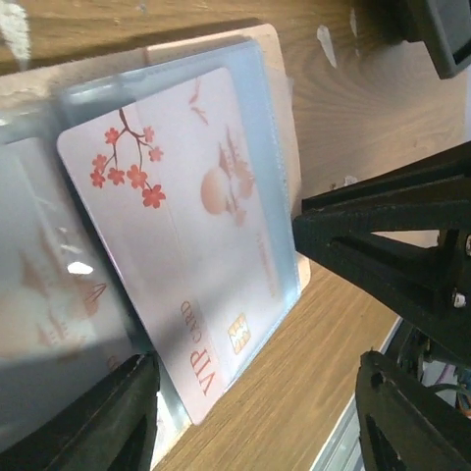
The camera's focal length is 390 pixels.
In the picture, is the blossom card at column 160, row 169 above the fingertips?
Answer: yes
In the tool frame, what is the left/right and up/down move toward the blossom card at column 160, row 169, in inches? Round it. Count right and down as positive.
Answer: (-1, -2)
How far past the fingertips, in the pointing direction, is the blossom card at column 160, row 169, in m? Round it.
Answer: 0.02
